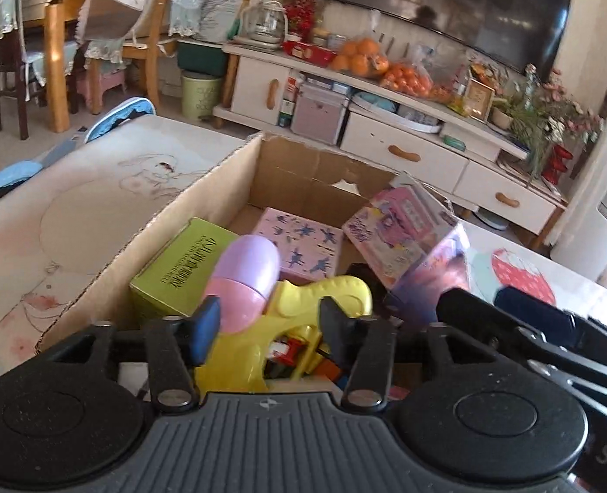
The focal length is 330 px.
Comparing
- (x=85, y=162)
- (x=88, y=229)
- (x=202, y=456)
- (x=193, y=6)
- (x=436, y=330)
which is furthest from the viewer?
(x=193, y=6)

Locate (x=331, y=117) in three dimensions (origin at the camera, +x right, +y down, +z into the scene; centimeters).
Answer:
(11.9, -52.0, 125.1)

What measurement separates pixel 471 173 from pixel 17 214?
1.45 metres

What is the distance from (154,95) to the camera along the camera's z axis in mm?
1261

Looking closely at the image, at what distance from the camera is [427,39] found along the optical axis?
3.857 ft

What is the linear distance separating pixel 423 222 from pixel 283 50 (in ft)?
4.16

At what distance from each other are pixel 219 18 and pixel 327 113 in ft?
2.37

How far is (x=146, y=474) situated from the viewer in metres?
0.04

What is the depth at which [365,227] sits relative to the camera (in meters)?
0.28

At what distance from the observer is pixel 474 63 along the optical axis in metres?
1.17

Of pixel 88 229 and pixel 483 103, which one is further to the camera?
pixel 483 103

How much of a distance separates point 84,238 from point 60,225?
42 mm

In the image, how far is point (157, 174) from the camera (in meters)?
0.40

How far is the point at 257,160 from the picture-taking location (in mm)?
337

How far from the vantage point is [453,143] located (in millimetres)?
1214

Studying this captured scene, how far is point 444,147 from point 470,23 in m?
0.61

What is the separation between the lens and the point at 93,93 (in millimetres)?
1259

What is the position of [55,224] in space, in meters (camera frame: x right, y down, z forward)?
(-0.275, -0.021, 0.288)

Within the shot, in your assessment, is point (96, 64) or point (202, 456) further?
point (96, 64)

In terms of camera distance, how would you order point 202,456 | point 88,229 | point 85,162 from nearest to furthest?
point 202,456 < point 88,229 < point 85,162

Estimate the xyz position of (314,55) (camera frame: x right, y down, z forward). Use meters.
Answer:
(0.057, -0.755, 1.146)

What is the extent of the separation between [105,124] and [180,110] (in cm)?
115.3

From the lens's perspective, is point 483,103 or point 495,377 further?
point 483,103
